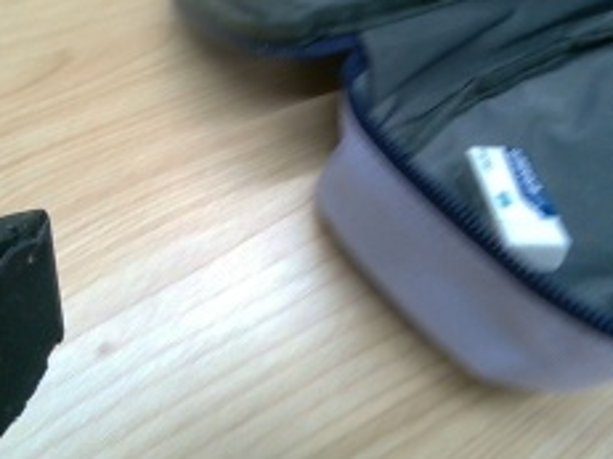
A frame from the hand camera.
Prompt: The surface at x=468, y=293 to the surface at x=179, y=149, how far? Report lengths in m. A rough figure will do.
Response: 0.10 m

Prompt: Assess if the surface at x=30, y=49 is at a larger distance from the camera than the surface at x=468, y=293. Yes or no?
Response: Yes

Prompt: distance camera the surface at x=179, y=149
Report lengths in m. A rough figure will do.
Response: 0.19 m

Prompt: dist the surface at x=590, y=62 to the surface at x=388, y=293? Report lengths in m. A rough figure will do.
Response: 0.13 m

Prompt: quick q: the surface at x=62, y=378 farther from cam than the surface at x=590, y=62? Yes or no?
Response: No

